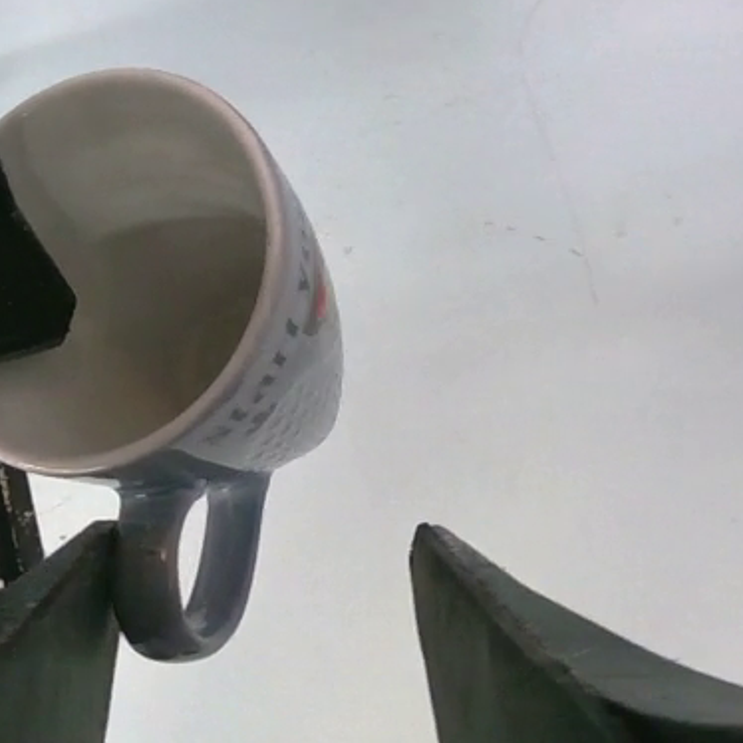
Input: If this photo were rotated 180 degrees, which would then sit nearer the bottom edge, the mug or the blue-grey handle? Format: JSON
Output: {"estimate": "the mug"}
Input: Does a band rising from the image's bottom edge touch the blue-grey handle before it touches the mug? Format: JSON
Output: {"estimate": "yes"}
